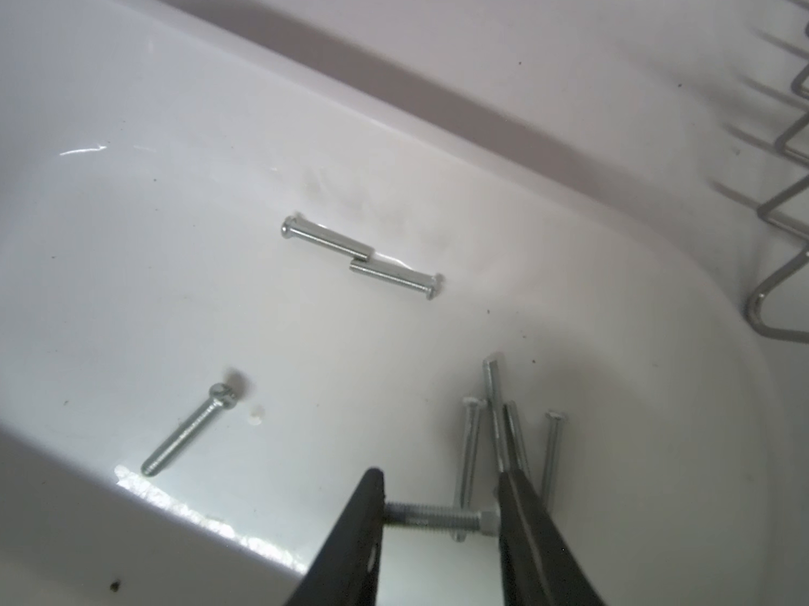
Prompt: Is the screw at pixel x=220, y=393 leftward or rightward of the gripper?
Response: Left, that's it.

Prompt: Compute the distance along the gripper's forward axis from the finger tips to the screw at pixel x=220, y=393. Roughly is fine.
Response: 32 mm forward.

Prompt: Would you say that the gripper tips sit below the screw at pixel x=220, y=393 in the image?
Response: Yes.

